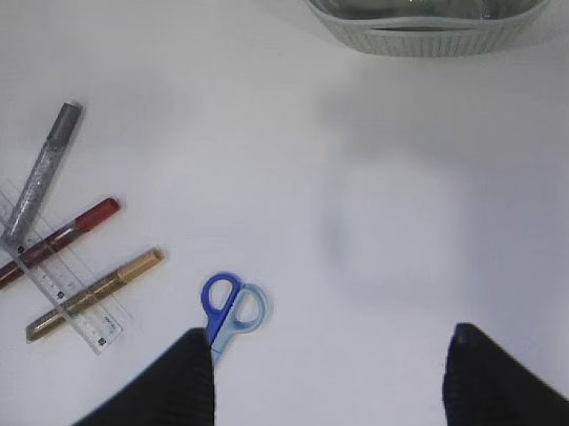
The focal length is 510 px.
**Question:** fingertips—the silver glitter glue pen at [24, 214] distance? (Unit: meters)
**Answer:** 0.390m.

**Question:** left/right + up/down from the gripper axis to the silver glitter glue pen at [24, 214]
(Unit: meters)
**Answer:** Left: 0.239m, down: 0.088m.

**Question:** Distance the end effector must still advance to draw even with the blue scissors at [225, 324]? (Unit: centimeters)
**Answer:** 22.8cm.

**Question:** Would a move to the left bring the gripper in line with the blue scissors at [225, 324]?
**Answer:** Yes.

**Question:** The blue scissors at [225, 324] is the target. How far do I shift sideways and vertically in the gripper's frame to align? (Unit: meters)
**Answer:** Left: 0.072m, down: 0.152m.

